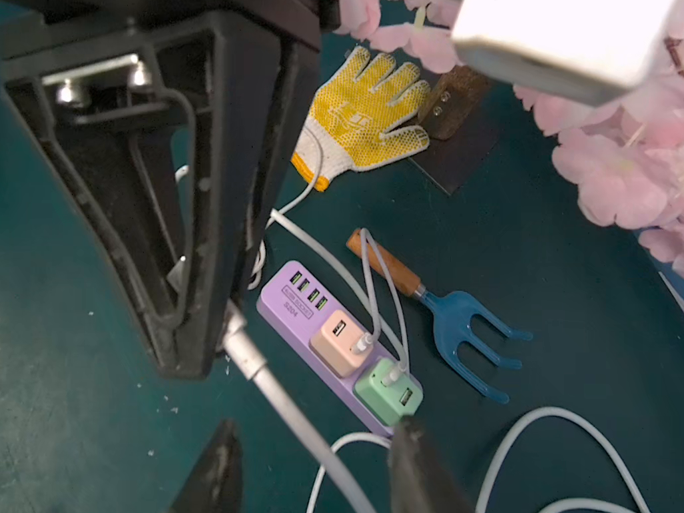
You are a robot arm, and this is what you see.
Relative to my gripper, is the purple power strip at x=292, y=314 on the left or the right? Confirmed: left.
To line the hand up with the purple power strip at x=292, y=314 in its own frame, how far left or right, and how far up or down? Shift 1.7cm to the left and 17.9cm down.
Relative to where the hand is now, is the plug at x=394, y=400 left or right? Going by the photo, right.
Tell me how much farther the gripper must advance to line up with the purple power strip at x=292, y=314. Roughly 24.9cm ahead of the tips.
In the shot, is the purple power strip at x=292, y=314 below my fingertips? No.
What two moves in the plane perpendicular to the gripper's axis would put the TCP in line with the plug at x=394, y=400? Shift 6.4cm to the right and 19.5cm down.
